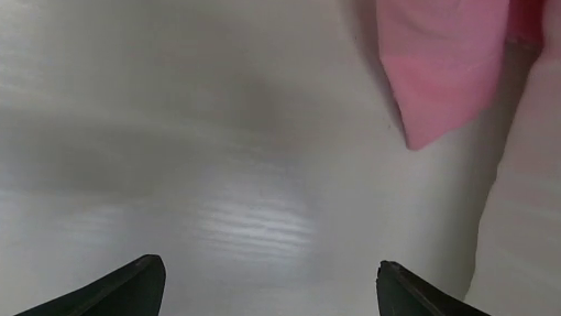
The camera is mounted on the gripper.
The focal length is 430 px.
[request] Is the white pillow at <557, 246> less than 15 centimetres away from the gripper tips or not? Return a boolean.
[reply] True
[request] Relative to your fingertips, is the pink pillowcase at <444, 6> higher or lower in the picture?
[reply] Higher
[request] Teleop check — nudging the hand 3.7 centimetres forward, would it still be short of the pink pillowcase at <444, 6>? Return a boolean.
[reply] True
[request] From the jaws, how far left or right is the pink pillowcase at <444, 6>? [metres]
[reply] right: 0.060
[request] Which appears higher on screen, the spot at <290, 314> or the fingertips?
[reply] The fingertips
